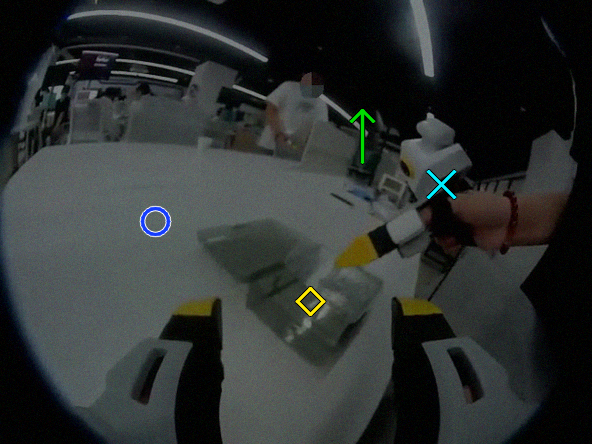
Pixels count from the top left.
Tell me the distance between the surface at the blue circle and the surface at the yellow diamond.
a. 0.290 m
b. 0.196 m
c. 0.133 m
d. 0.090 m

a

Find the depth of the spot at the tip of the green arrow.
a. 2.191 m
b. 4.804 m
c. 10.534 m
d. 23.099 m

b

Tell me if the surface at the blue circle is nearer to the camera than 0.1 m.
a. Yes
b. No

b

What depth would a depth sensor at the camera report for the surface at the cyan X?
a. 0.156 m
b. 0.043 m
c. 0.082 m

a

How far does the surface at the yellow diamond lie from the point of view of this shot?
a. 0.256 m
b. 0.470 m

a

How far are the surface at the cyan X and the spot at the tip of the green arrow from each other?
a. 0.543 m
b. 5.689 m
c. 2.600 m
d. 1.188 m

b

